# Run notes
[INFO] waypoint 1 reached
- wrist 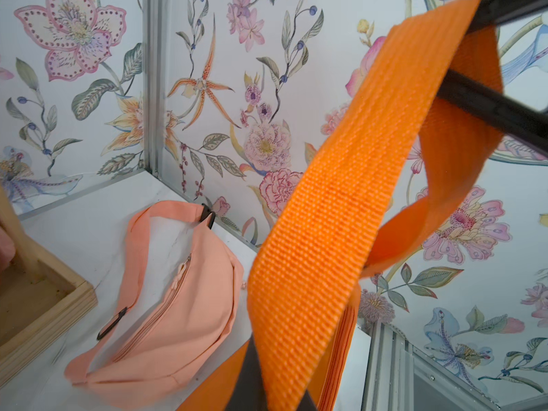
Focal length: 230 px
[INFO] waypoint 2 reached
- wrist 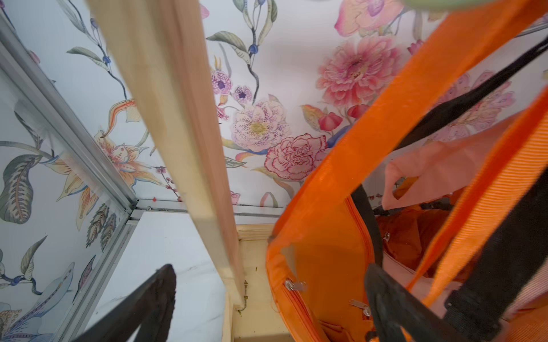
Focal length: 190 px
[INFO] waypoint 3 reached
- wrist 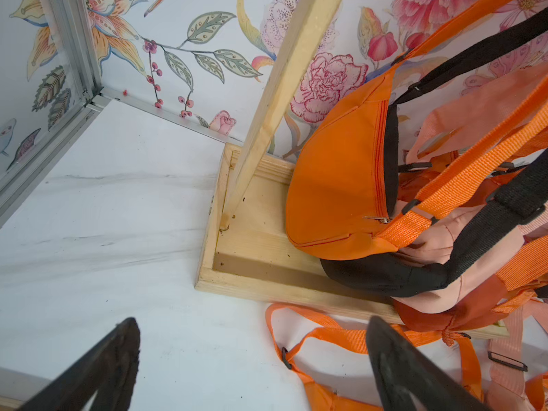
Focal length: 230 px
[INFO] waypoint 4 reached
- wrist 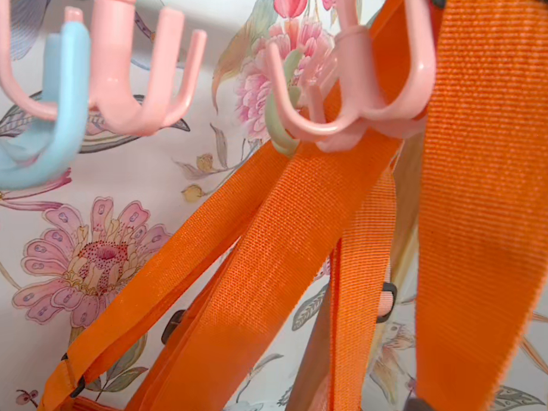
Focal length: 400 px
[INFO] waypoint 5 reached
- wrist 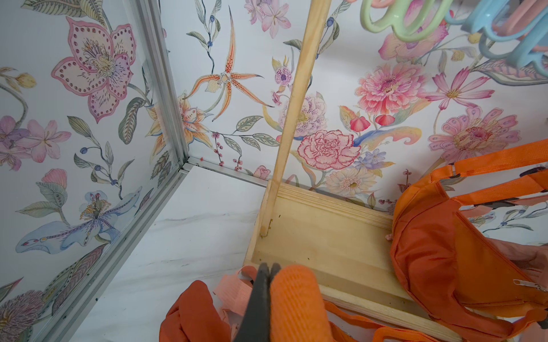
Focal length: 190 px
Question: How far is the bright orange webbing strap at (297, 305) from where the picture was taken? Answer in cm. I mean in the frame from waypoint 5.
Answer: 6.6

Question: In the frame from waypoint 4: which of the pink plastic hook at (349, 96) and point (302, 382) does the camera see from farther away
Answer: point (302, 382)

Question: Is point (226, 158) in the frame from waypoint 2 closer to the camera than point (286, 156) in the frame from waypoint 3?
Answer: yep

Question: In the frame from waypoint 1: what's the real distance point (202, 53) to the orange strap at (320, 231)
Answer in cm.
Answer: 53.8

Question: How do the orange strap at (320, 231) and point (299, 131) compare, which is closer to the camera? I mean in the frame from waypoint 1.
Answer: orange strap at (320, 231)

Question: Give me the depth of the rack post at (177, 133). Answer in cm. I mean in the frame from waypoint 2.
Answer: 7.2

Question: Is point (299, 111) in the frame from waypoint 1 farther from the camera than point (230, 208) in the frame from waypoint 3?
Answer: yep

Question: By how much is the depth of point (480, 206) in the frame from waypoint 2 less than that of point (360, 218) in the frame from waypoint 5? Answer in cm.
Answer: 45.9

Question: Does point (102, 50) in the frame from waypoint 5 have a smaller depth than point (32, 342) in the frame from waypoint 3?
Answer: nope

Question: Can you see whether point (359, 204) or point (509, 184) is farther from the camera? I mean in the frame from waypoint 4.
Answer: point (359, 204)

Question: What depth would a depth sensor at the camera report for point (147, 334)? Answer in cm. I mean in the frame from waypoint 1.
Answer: 35.8

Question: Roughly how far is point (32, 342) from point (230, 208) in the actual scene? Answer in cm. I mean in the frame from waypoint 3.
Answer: 25.6

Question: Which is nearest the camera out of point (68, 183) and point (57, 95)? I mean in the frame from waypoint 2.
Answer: point (57, 95)

